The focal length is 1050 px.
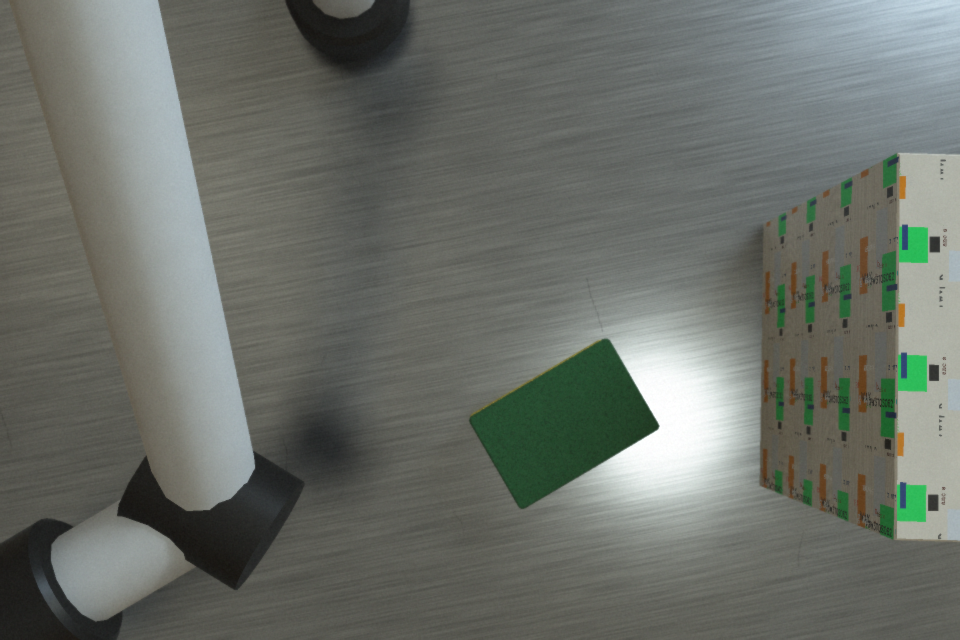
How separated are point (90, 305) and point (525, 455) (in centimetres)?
28.7

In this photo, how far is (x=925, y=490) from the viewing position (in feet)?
1.428

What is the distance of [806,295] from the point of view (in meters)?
0.563

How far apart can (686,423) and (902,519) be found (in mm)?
220

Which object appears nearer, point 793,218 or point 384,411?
point 793,218

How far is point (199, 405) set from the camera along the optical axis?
1.360ft

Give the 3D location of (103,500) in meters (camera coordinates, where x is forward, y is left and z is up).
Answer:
(0.647, 0.233, -0.112)

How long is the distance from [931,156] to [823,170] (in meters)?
0.217

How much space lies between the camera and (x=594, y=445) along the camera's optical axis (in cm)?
61.0

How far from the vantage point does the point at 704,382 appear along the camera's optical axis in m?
0.650

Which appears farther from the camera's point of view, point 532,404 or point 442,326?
point 442,326

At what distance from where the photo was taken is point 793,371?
58.2 centimetres

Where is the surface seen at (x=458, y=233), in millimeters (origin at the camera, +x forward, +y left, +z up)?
(655, 13, 54)

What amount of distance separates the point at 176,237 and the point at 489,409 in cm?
27.9

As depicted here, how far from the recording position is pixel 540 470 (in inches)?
24.00

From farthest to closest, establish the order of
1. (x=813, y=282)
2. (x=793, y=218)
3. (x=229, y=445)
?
(x=793, y=218) → (x=813, y=282) → (x=229, y=445)

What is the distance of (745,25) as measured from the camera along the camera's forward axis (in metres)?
0.662
